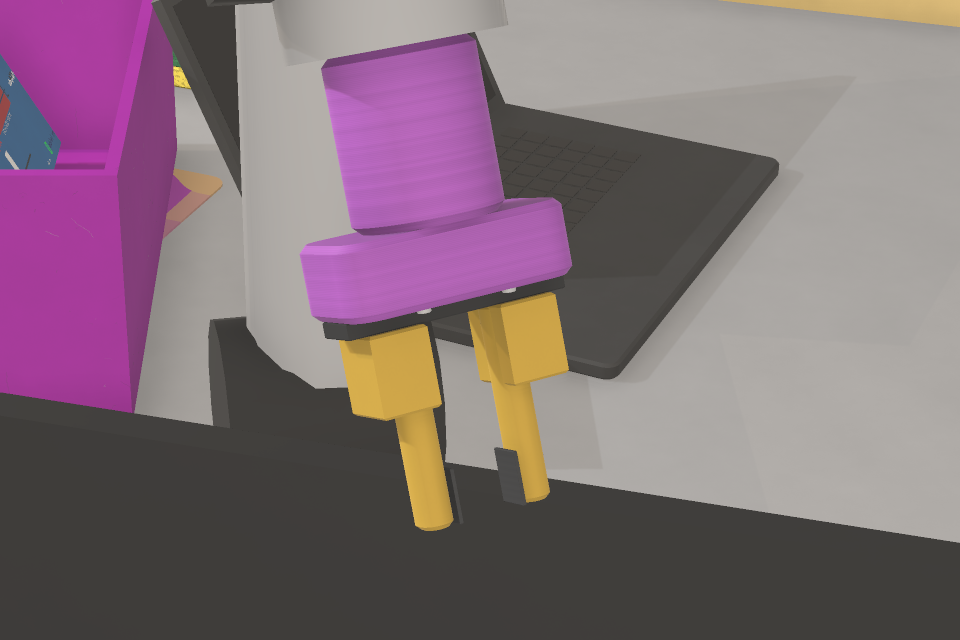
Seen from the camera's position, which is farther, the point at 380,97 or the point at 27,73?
the point at 27,73

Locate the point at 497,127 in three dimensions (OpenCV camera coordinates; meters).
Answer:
(0.014, -0.151, 1.780)

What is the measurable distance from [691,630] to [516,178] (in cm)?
69.3

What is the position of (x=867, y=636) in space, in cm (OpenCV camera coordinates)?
(17.6, 14.4, 103.3)

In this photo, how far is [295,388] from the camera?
1175 mm

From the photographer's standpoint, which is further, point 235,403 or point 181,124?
point 181,124

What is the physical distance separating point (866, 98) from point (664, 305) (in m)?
0.426

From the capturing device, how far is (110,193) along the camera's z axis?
133.2cm

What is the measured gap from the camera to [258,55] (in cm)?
110.3

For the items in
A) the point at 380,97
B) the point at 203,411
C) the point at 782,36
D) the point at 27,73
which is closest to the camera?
the point at 380,97

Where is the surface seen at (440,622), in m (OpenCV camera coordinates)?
(-0.019, 0.145, 1.090)

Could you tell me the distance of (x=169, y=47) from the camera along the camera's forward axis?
169.1cm

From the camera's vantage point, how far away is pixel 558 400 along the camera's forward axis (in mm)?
1447

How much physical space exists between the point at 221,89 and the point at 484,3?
2.491ft

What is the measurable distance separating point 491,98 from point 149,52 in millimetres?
359

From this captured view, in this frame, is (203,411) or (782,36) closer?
(203,411)

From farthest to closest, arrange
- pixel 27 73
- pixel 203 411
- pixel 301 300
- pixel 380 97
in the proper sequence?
pixel 27 73 → pixel 203 411 → pixel 301 300 → pixel 380 97

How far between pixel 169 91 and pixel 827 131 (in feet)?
1.719

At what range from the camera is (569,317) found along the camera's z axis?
4.978 ft

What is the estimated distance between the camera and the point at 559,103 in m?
1.852

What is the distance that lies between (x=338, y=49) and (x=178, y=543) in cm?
40.7

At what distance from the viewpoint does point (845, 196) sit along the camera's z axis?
1713 mm

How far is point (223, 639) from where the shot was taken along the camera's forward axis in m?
1.130
